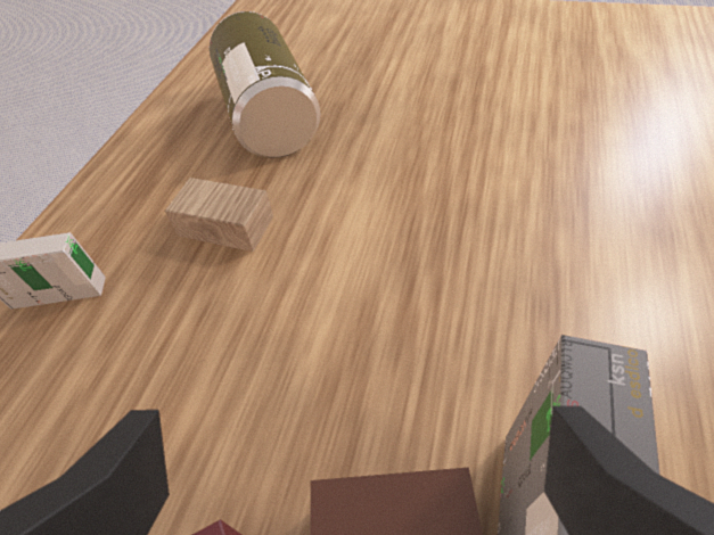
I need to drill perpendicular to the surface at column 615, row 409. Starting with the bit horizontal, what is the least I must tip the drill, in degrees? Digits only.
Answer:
90
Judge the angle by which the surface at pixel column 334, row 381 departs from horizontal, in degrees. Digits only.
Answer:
0
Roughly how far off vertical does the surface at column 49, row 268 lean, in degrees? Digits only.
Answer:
0
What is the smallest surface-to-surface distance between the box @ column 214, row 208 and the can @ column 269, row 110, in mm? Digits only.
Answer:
45
